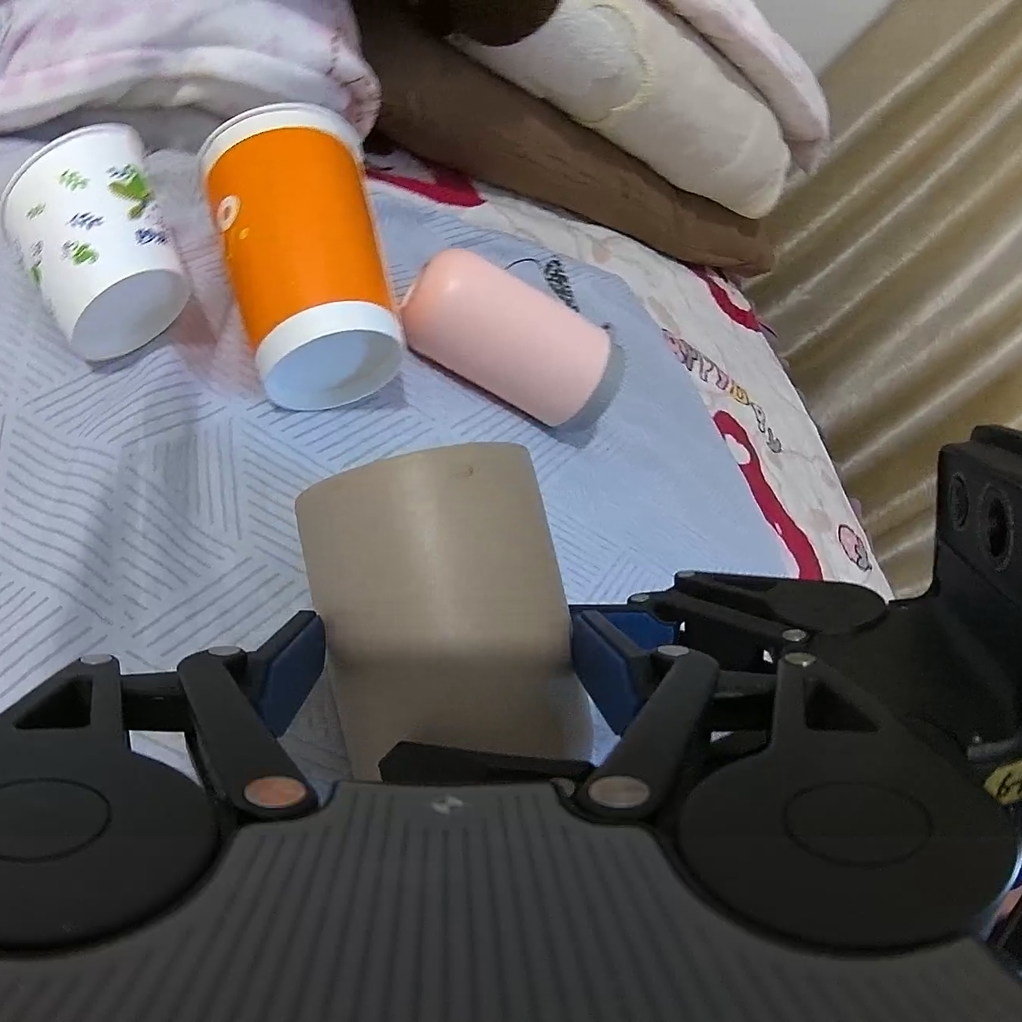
Please tell me whether the smooth taupe cylindrical cup seen at <429, 551> or the white leaf-printed paper cup seen at <80, 215> is farther from the camera. Tell me briefly. The white leaf-printed paper cup.
Is the pink tumbler seen at <468, 317> more than 30 mm in width? yep
Estimate the actual length of the pink tumbler seen at <468, 317>. Answer in a sentence. I'd guess 117 mm.
So how far is the pink tumbler seen at <468, 317> from the smooth taupe cylindrical cup seen at <429, 551>? Tell me briefly. Straight line: 173 mm.
Estimate how far from the lens the orange paper cup seen at <281, 171> is. Answer in a sentence. Its depth is about 225 mm.
